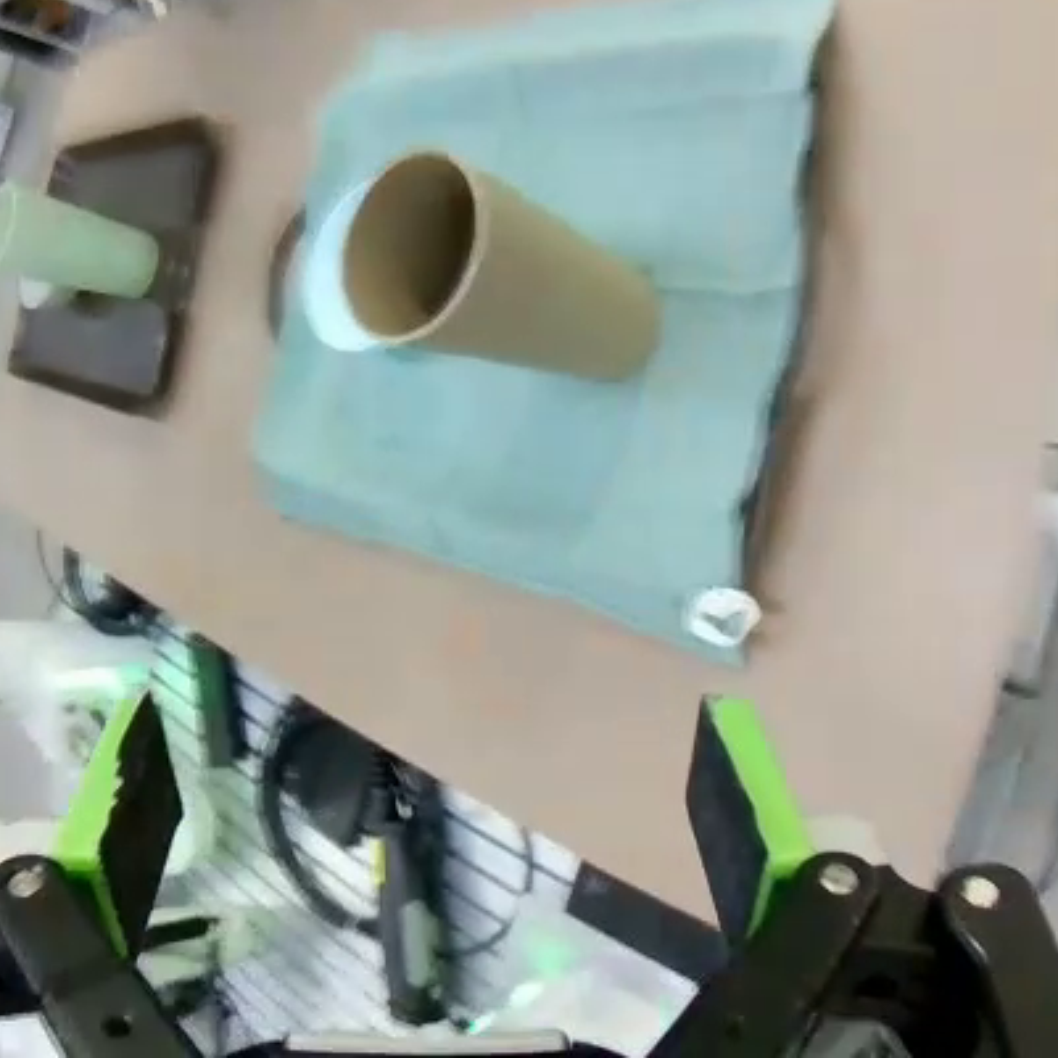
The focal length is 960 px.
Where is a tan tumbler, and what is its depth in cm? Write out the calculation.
Position in the image: (513, 278)
Opposite edges: (488, 359), (516, 190)
Size in pixels = √((516 - 488)² + (359 - 190)²) = 171 px
Actual size ≈ 7.5 cm
Depth = focal length × actual size / size in pixels = 960 × 7.5 / 171 = 42.1 cm
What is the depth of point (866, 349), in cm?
41.4
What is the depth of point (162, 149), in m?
0.906
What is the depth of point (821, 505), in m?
0.421
